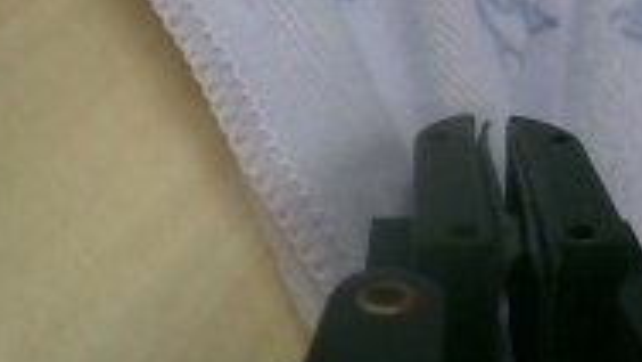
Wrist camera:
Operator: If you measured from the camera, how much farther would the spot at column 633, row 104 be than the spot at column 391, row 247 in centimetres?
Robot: roughly 2.8 cm
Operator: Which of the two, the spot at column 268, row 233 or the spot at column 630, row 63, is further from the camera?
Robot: the spot at column 630, row 63
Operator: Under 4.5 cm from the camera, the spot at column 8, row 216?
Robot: no
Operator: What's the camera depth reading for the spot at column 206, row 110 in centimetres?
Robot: roughly 9.9 cm
